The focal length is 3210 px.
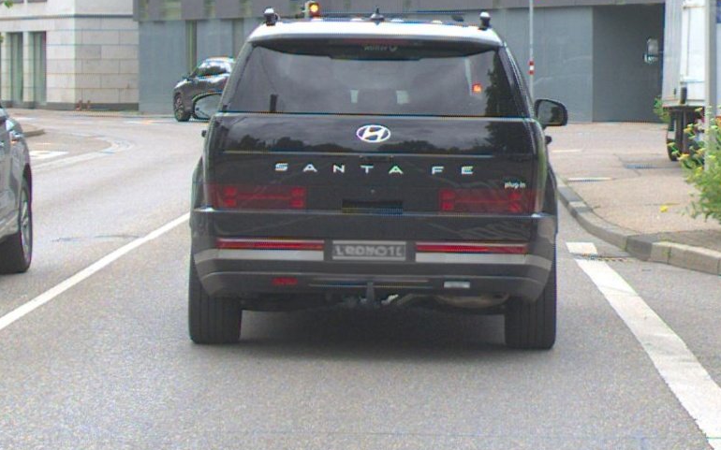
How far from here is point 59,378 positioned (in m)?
15.1

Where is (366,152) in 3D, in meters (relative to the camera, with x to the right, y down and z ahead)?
(0.03, -0.35, 15.26)

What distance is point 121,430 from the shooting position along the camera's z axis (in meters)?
12.9

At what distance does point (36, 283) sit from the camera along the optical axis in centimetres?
2159

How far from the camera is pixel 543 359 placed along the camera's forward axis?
16.3m

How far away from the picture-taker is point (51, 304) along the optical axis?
64.6ft

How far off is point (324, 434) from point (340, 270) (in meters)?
2.27

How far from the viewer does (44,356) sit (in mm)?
16224

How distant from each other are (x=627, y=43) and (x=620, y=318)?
57416 mm

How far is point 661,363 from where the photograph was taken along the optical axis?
16022 millimetres

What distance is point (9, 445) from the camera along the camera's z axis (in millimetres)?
12401

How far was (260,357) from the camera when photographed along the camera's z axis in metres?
16.1

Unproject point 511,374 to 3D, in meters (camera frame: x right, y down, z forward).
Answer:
(0.72, 0.71, 15.34)

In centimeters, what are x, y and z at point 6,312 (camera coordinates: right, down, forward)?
(-207, 51, 1889)

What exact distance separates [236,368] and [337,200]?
1.04m

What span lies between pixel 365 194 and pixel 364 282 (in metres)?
0.41

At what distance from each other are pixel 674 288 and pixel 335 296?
7.23 metres

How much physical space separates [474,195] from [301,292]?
947 millimetres
